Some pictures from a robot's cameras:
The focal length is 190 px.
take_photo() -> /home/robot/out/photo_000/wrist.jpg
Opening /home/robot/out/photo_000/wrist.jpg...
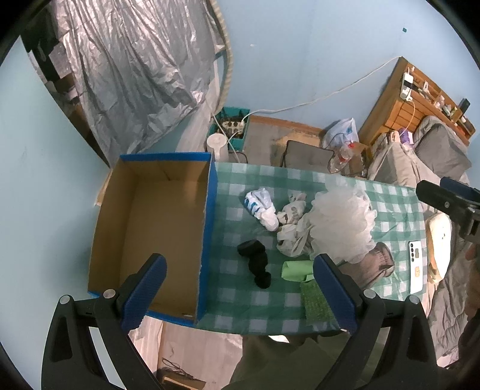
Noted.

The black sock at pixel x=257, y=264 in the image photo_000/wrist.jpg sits thirty-four centimetres from the camera.
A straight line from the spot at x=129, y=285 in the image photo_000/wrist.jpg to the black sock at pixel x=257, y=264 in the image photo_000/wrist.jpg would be twenty-nine centimetres long.
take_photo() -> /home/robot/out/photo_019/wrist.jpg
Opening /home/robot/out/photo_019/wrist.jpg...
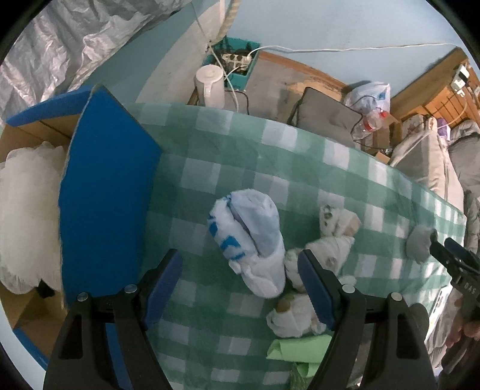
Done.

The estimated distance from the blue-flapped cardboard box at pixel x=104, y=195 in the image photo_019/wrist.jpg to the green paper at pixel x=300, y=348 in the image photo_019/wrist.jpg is twenty-three centimetres.
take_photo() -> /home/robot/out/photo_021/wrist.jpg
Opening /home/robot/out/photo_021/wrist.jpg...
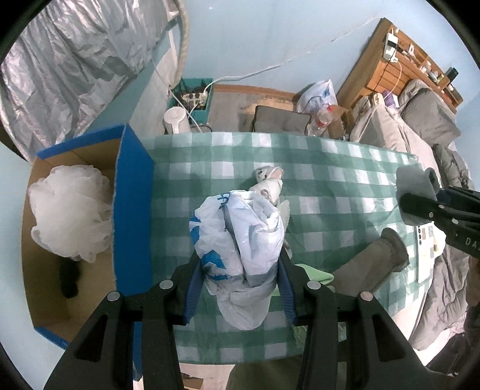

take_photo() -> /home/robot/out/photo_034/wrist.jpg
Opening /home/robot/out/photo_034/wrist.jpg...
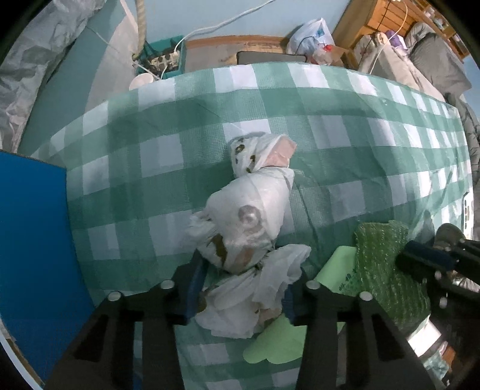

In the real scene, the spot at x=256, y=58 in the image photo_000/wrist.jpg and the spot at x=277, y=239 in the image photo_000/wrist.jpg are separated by one hundred twelve centimetres, point to point.
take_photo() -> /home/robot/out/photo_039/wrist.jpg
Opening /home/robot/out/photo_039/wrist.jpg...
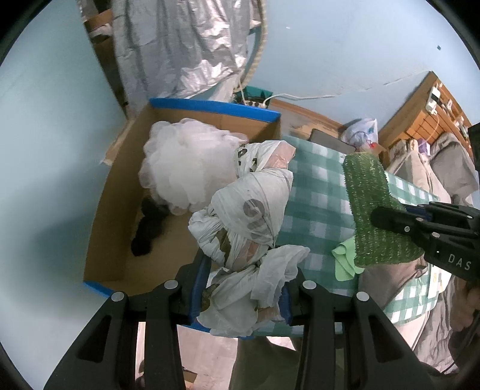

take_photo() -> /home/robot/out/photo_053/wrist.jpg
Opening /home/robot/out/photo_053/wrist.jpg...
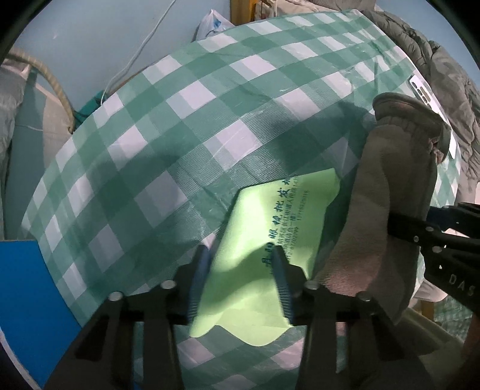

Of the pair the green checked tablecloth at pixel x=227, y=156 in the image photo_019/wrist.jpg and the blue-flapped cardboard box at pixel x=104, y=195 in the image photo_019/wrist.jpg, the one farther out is the green checked tablecloth.
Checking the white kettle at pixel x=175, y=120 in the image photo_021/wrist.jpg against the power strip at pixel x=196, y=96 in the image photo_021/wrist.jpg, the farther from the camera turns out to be the power strip.
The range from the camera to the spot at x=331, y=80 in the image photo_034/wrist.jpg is thirteen centimetres.
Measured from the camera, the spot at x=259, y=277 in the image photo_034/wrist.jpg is nine centimetres away.
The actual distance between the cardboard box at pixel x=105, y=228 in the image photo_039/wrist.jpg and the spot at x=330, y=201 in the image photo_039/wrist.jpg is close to thirty-nine centimetres.
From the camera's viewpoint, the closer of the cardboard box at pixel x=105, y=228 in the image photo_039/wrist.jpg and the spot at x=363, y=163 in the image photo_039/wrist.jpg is the spot at x=363, y=163 in the image photo_039/wrist.jpg.
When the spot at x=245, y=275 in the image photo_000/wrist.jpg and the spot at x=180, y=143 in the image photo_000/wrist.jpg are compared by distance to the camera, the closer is the spot at x=245, y=275 in the image photo_000/wrist.jpg.
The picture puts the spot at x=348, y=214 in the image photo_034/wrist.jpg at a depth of thirteen centimetres.
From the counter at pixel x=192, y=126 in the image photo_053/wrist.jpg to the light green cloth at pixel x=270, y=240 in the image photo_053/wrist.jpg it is eleven centimetres.
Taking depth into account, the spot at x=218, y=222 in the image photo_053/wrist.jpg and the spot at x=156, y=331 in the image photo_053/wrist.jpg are nine centimetres apart.
